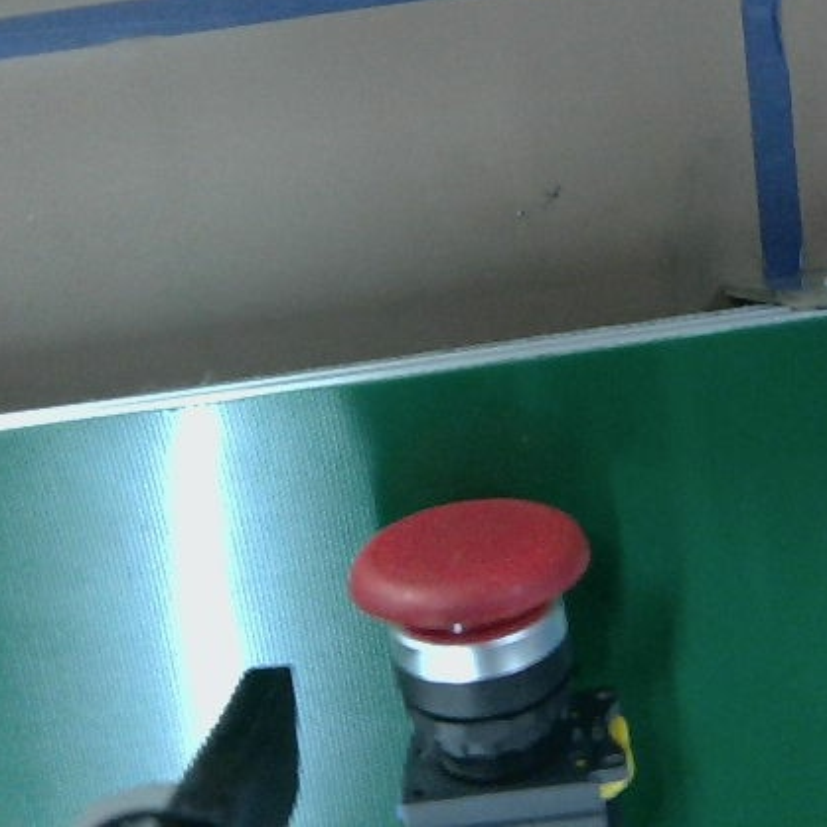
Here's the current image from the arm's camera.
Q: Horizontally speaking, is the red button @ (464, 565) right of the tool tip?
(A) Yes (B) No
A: (B) No
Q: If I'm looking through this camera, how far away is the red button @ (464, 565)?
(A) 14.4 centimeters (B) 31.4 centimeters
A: (A) 14.4 centimeters
